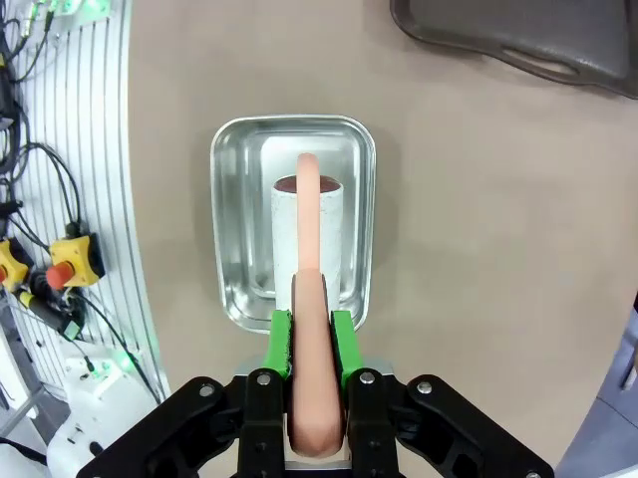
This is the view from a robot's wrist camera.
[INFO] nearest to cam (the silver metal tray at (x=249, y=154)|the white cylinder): white cylinder
